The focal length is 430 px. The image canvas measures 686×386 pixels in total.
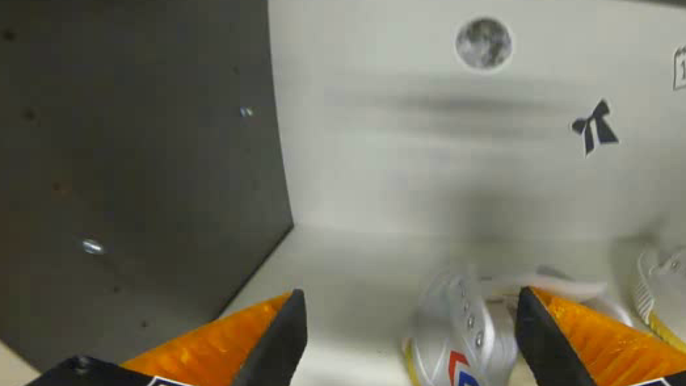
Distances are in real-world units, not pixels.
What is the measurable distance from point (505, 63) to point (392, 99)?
90 millimetres

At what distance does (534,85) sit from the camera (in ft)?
0.893

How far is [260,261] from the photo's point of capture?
1.117 ft

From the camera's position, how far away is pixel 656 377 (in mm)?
75

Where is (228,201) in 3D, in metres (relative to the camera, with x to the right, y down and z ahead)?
(-0.079, 0.009, 0.282)

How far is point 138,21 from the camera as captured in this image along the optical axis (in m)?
0.163

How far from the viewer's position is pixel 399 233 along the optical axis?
392 mm

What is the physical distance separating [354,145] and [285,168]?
72mm

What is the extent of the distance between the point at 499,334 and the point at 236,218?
20.1 cm

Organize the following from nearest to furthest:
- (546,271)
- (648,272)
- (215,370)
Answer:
(215,370), (648,272), (546,271)

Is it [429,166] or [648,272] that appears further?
[429,166]

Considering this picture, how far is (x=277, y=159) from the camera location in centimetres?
35.5

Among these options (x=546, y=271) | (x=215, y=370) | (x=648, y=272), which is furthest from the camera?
(x=546, y=271)

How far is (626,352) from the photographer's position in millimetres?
91

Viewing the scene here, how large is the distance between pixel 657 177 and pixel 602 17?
174mm

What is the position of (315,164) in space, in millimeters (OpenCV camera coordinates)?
(-24, -27, 363)

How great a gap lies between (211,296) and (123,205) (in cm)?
11.2

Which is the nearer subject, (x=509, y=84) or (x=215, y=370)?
(x=215, y=370)

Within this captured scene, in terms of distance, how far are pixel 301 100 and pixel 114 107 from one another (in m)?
0.183

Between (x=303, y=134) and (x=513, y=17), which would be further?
(x=303, y=134)

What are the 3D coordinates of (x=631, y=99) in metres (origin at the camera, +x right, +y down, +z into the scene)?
(0.218, -0.075, 0.256)

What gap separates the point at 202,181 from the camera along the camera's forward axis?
24.7cm

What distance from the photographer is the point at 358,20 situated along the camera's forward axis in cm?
27.4
